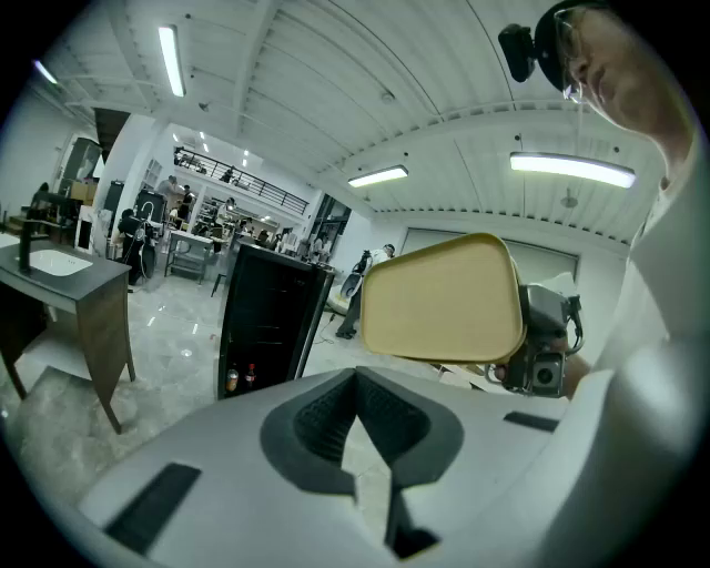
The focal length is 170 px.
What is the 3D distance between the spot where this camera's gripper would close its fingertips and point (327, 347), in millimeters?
2387

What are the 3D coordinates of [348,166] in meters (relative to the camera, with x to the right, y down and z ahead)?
(-0.113, -2.214, 2.776)

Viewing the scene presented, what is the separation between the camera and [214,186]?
4.376 metres

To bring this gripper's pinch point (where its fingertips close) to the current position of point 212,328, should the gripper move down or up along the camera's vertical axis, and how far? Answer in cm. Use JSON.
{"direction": "down", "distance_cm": 46.1}

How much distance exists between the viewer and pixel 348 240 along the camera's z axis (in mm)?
5071

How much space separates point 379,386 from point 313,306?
81.0 cm

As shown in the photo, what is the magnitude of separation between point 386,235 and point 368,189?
4.171ft

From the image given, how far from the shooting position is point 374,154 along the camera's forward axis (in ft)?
7.328

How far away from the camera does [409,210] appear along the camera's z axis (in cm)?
379.8

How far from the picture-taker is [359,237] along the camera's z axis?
4805 millimetres

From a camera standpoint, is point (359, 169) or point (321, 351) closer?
point (321, 351)

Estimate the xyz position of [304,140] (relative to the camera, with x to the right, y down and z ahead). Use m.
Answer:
(-0.866, -2.482, 2.293)

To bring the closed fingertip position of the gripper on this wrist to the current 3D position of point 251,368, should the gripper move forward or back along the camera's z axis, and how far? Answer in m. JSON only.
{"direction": "forward", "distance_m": 0.727}

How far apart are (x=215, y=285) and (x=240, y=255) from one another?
258.3 centimetres

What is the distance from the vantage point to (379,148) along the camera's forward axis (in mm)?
2052

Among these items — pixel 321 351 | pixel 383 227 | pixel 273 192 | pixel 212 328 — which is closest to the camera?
pixel 212 328

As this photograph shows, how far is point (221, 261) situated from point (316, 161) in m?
2.842

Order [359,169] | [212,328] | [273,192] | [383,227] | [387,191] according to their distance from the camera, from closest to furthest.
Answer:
[212,328] < [359,169] < [387,191] < [383,227] < [273,192]

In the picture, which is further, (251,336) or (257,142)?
(257,142)

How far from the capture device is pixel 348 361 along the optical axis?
2.144m

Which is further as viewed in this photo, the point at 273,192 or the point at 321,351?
the point at 273,192

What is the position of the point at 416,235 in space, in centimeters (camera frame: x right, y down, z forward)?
(147.7, -116.8, 379.9)

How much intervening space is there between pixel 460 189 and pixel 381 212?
242.5 cm

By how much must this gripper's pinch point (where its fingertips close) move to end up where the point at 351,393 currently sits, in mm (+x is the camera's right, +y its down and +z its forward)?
(-10, 18, -12)

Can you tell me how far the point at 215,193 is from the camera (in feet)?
14.734

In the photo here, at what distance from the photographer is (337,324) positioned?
3.330 metres

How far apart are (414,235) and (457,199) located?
1395mm
